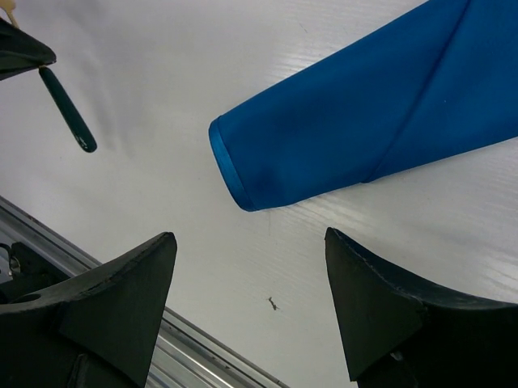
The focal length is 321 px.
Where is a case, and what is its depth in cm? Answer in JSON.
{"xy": [364, 121], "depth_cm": 19.5}
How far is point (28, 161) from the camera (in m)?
0.425
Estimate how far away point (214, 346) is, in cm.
31.5
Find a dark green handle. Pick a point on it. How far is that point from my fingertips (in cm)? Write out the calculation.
Where the fingertips would meet: at (249, 237), depth ≈ 14.9 cm
Dark green handle: at (68, 109), depth ≈ 28.3 cm
Forward = object depth − fingertip depth = 28.3 − 14.9 = 13.4 cm
Right of the fingertips ≈ -16.6 cm
Down from the fingertips ≈ -9.7 cm
Distance = √(forward² + right² + down²) = √(13.4² + (-16.6)² + (-9.7)²) = 23.4 cm
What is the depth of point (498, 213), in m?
0.186
